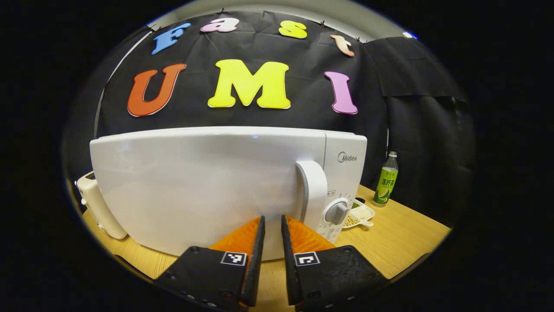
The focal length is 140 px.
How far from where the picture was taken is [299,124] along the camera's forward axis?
0.602 meters

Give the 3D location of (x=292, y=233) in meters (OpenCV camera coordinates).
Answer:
(0.015, 0.074, 0.103)

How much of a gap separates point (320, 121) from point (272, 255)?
0.629 metres

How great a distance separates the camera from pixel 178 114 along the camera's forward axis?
444 millimetres

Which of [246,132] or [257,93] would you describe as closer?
[246,132]

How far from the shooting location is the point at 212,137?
4.21 inches

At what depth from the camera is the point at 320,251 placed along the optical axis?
66mm

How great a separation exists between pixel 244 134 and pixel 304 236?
0.111m

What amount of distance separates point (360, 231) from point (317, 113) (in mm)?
577

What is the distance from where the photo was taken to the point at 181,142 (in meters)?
0.098

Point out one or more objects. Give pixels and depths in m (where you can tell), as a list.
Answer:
- green-labelled bottle (386, 180): 0.337 m
- white divided tray (358, 213): 0.328 m
- upright handle (312, 190): 0.117 m
- white microwave (207, 182): 0.113 m
- white appliance (97, 203)

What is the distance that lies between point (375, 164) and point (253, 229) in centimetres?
95.7

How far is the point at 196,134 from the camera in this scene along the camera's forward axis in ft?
0.334

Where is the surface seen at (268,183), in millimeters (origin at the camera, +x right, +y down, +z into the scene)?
(-6, 28, 131)

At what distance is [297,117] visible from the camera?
59.6 cm

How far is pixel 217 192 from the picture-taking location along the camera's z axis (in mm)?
118

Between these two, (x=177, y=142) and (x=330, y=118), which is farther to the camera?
(x=330, y=118)

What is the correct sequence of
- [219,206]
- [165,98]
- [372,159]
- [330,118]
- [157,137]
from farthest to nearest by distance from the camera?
[372,159]
[330,118]
[165,98]
[219,206]
[157,137]
